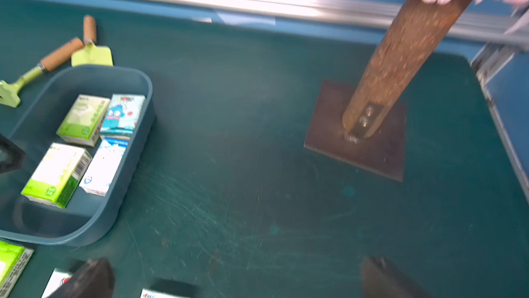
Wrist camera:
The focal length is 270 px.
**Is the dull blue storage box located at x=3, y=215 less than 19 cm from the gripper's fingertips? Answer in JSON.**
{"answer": false}

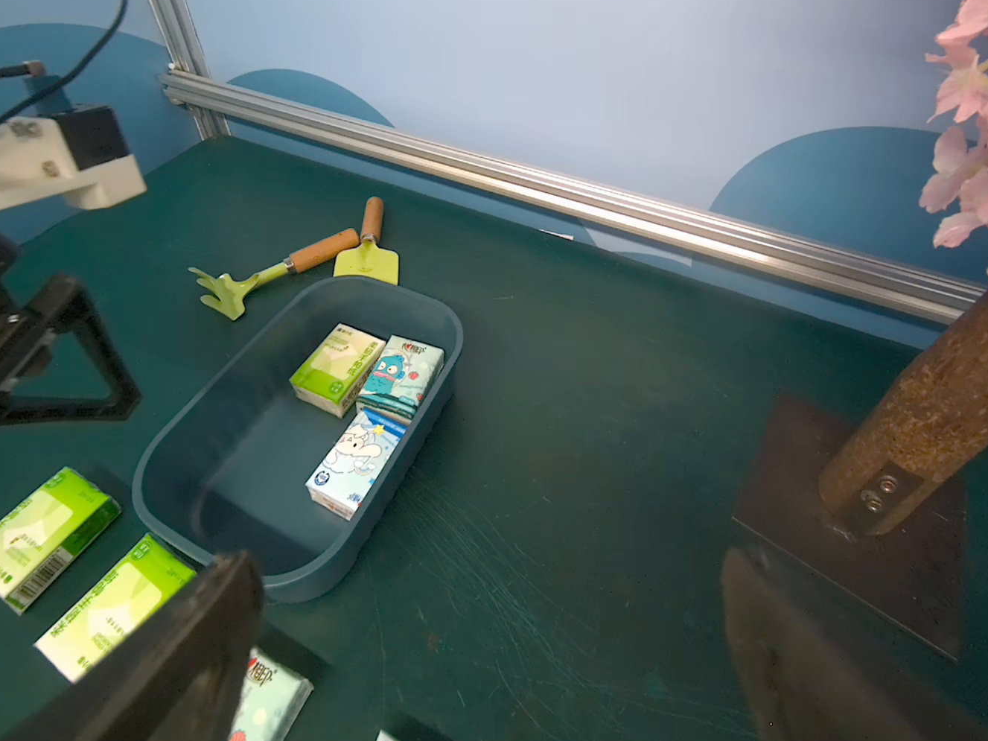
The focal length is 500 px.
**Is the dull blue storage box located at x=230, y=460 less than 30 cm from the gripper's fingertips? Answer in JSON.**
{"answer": false}

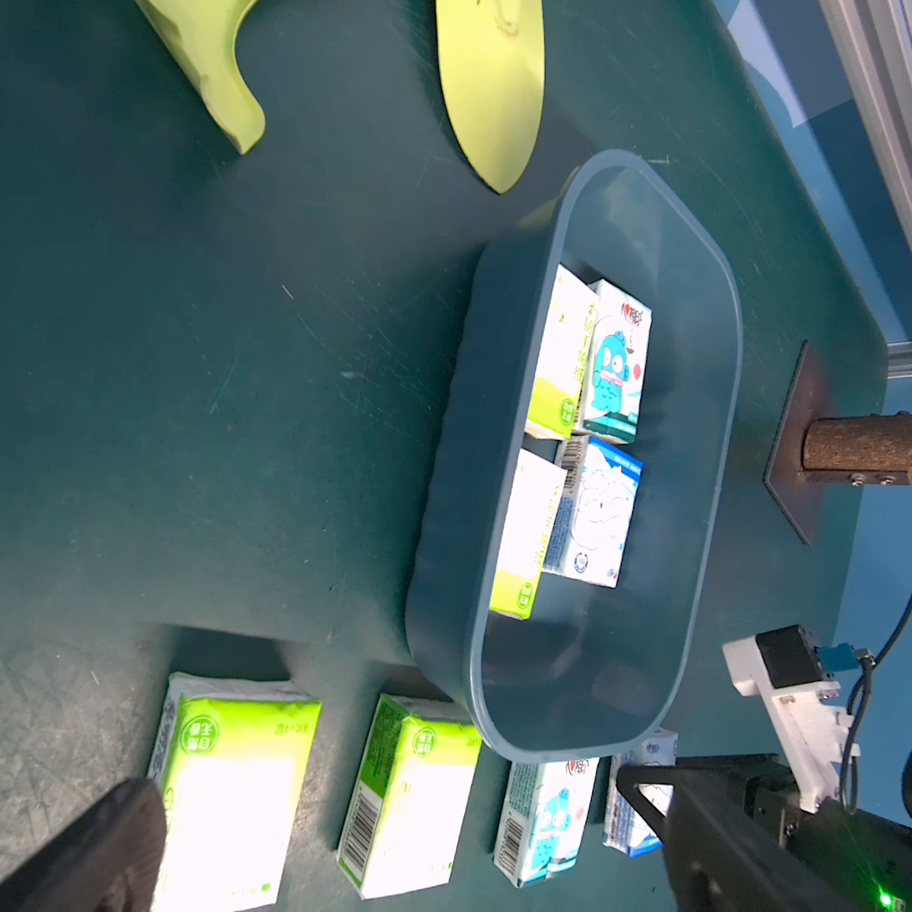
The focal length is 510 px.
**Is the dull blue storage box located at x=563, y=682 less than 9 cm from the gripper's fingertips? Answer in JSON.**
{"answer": false}

